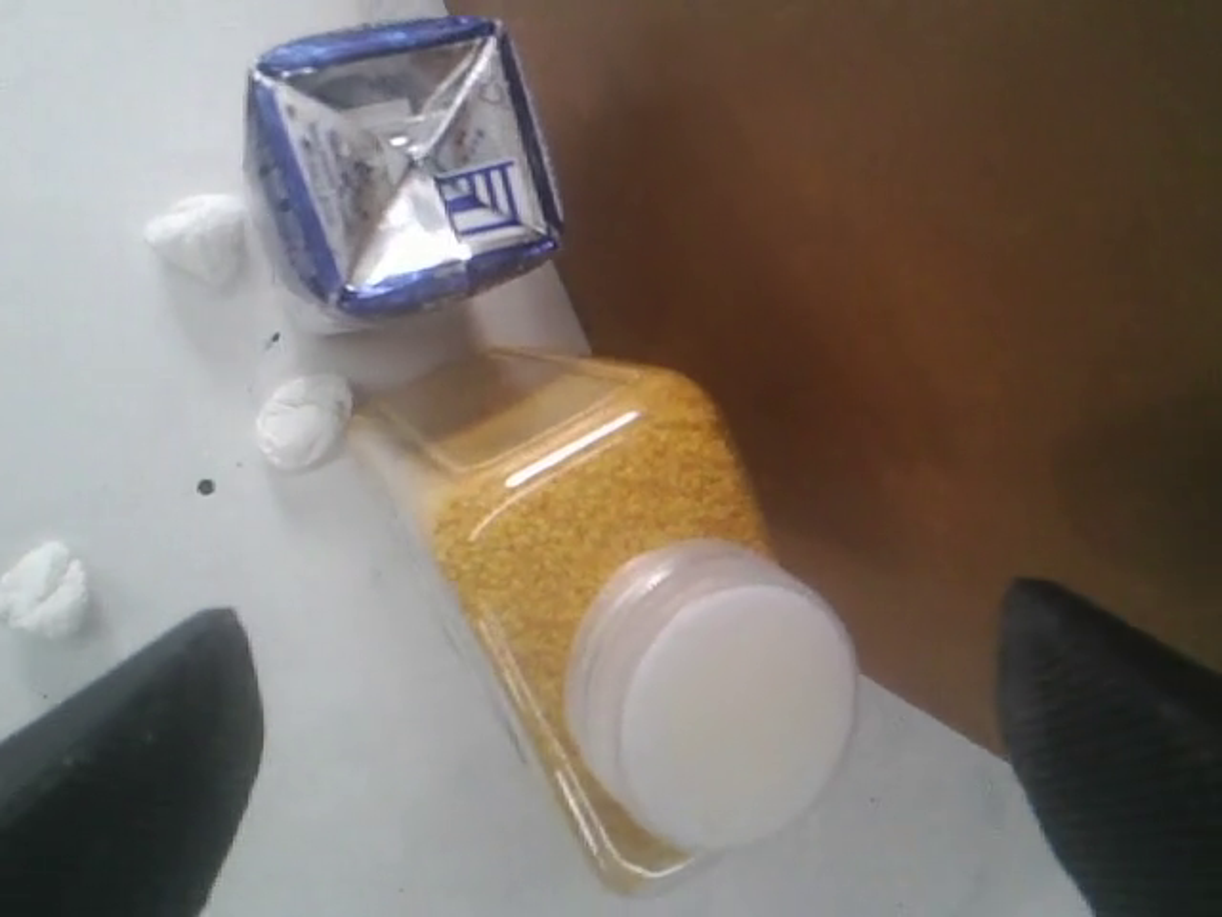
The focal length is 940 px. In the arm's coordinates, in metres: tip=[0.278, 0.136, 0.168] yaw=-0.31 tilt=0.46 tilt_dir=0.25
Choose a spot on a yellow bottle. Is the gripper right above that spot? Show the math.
Yellow bottle: pixel (676, 677)
Where the gripper would land: (596, 660)
Offset right in the picture: about 0.010 m
Offset up in the picture: about -0.001 m
Picture right, in the arm's axes = (cos(yaw), sin(yaw)) = (cos(-0.31), sin(-0.31)) = (0.952, -0.305)
Picture up, in the arm's axes = (-sin(yaw), cos(yaw)) = (0.305, 0.952)
Move = offset right * picture right + offset up * picture up = 0.010 * (0.952, -0.305) + (-0.001) * (0.305, 0.952) = (0.009, -0.004) m
New position = tip + move = (0.278, 0.136) + (0.009, -0.004) = (0.287, 0.132) m
Length of the move = sqrt(0.009^2 + (-0.004)^2) = 0.010 m
Lined up (within 0.02 m)? 0.010 < 0.02, so yes
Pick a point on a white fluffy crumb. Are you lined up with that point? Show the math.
White fluffy crumb: pixel (44, 587)
Where the gripper would land: (596, 660)
Offset right in the picture: about -0.082 m
Offset up in the picture: about -0.021 m, after correcting for the viewing angle (in raw pixels, the point is above the landing spot)
Picture right, in the arm's axes = (cos(yaw), sin(yaw)) = (cos(-0.31), sin(-0.31)) = (0.952, -0.305)
Picture up, in the arm's axes = (-sin(yaw), cos(yaw)) = (0.305, 0.952)
Move = offset right * picture right + offset up * picture up = -0.082 * (0.952, -0.305) + (-0.021) * (0.305, 0.952) = (-0.084, 0.005) m
New position = tip + move = (0.278, 0.136) + (-0.084, 0.005) = (0.194, 0.141) m
Length of the move = sqrt((-0.084)^2 + 0.005^2) = 0.084 m
Lined up (within 0.02 m)? 0.084 >= 0.02, so no
